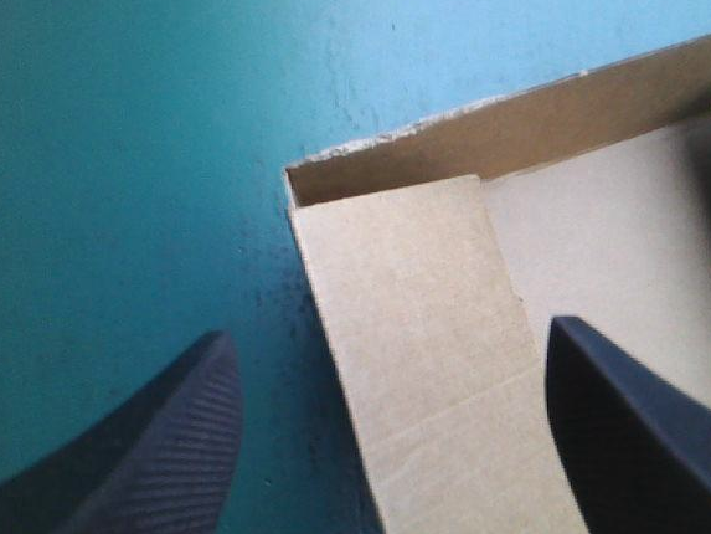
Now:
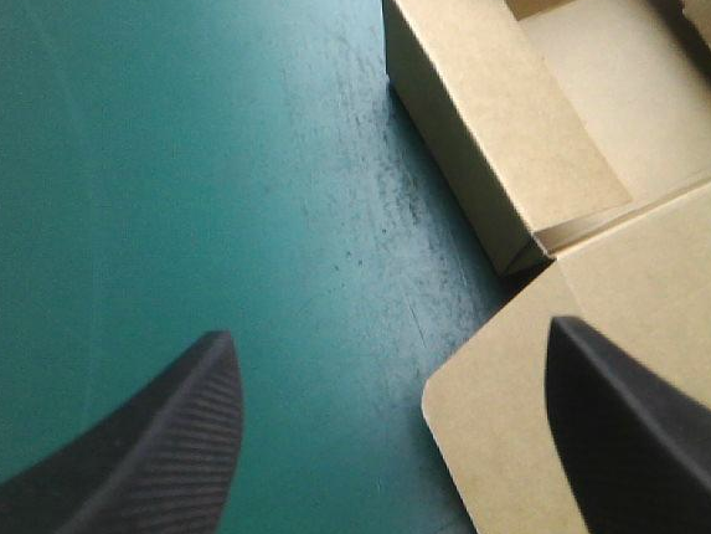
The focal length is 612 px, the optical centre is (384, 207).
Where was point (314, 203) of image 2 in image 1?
hidden
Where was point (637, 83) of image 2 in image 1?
[658, 294]
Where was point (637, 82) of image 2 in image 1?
[659, 292]
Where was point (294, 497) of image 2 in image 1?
out of view
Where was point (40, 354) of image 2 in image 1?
out of view
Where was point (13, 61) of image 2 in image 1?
out of view
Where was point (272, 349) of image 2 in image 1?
out of view
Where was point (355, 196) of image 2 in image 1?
hidden
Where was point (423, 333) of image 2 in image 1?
out of view
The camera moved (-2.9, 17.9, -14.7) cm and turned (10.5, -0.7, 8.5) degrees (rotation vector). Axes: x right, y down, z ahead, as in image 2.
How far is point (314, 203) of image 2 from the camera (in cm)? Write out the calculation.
Same point in image 1: hidden, so can't triangulate
Depth by eye: about 44.1 cm
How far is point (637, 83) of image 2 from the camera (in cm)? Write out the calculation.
Same point in image 1: (658, 294)
Lens distortion: small
Corrected for the turn = (658, 294) rotated by (-10.5, 0.7, -8.5) degrees = (697, 368)
Disparity in y = 368 - 83 = 285 px
Pixels from centre = 368 - 207 = 161 px
Depth = (focal length * move down - pixels from centre * move ahead) / disparity = (612 * 17.9 - 161 * (-14.7)) / 285 = (10954.8 - (-2366.7)) / 285 = 13321.5 / 285 = 46.7 cm
